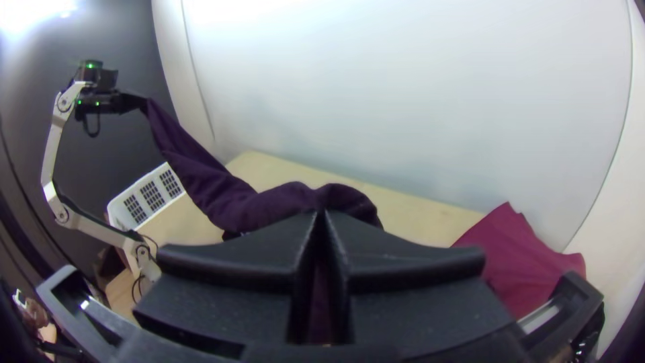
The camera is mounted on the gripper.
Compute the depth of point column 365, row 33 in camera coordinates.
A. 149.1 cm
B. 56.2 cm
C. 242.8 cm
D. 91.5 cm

B. 56.2 cm

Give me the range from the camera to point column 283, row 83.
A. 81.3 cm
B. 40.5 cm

A. 81.3 cm

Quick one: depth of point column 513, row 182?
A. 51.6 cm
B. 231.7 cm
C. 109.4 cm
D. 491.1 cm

A. 51.6 cm

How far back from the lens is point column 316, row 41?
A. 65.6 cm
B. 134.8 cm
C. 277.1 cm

A. 65.6 cm

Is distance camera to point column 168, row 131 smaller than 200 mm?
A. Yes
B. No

B. No

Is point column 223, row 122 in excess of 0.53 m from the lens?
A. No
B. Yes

B. Yes

